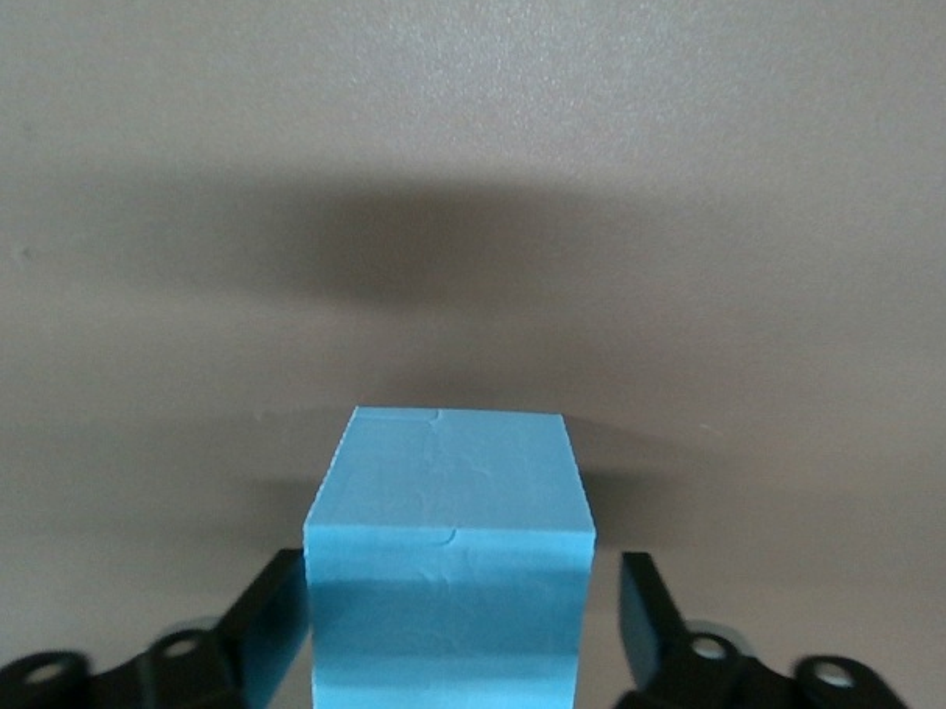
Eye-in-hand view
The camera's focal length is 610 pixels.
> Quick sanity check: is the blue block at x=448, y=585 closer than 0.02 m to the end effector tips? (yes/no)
No
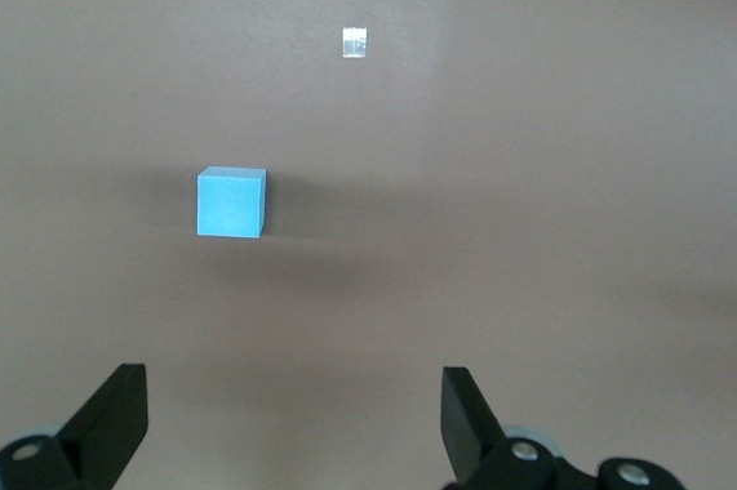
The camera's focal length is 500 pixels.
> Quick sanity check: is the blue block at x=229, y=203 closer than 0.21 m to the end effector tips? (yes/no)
No
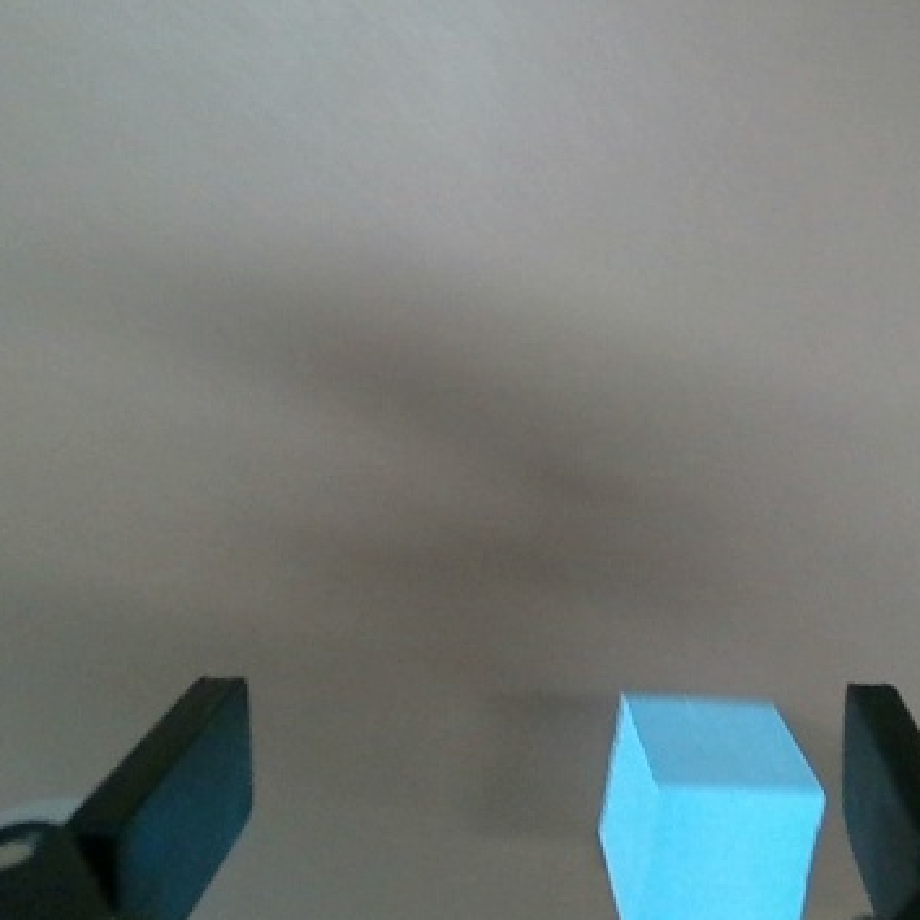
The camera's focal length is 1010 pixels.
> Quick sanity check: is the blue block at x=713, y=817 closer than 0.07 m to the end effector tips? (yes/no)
No
